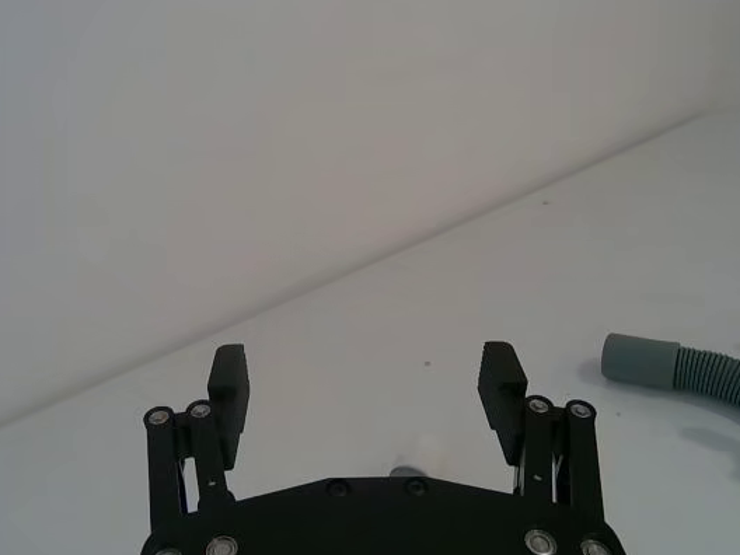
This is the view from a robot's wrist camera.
Point (306, 91) has a depth from the camera of 43.6 centimetres.
The depth of point (234, 257) is 44.5 centimetres.
A string stretched from point (306, 91) to point (261, 167) would measure 6.9 centimetres.
The camera is separated from point (261, 167) by 43.3 centimetres.
Out of point (494, 269) and point (251, 63), closest to the camera is point (251, 63).
Along the camera's viewing axis, point (604, 156) is 70.2 centimetres out.
The camera sees point (467, 181) at a depth of 59.1 centimetres.
